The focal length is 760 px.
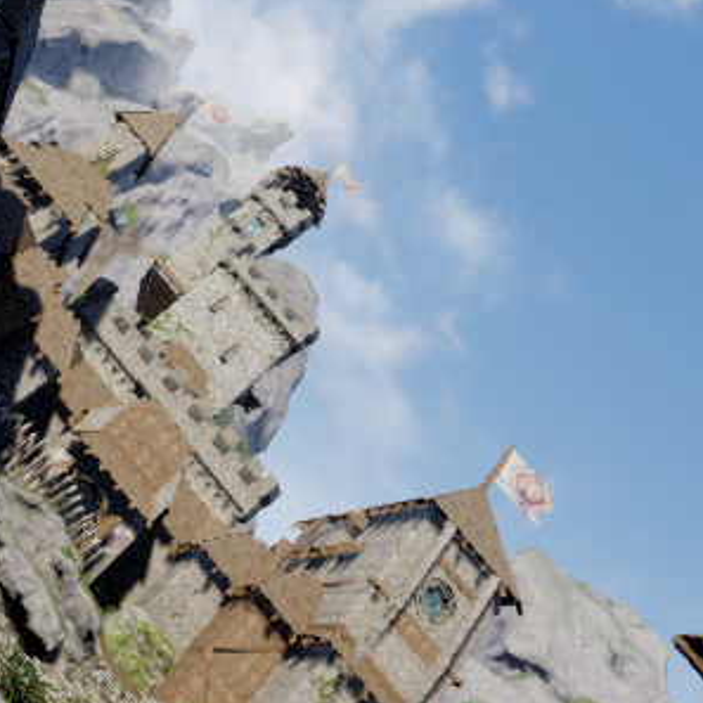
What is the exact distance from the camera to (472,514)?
44.4 m

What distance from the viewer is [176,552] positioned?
141ft

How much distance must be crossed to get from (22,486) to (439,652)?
2143 cm

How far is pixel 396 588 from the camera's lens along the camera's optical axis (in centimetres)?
3998

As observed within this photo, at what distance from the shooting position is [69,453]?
3888 centimetres

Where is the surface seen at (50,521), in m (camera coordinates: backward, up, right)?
(-30.48, -6.68, -12.29)

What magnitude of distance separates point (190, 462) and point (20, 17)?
38543mm

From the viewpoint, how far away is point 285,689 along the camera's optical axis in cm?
3660

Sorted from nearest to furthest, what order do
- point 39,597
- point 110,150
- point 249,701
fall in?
1. point 39,597
2. point 249,701
3. point 110,150

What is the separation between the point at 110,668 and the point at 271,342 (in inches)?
1543

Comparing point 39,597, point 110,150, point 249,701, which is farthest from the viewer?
point 110,150

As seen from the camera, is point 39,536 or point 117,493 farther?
point 117,493

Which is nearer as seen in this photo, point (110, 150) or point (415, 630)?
point (415, 630)

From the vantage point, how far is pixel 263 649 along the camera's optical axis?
38.6 metres

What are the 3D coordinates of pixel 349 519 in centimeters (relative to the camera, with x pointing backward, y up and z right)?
(-4915, -987, -62)

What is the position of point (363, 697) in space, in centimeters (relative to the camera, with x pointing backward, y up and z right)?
(-3676, -1490, 9)

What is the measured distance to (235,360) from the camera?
67249 mm

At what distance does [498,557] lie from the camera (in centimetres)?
4383

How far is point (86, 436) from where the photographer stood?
128 feet

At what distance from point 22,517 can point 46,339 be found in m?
12.6

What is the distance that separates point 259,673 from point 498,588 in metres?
13.1

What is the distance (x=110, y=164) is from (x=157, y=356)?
15.4 metres
